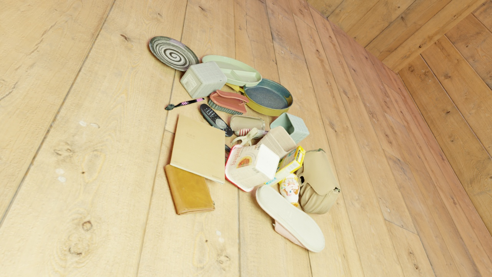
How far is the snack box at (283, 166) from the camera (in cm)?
109.0
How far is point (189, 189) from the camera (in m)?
0.857
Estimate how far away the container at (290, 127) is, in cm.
131.9
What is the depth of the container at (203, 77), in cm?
114.5
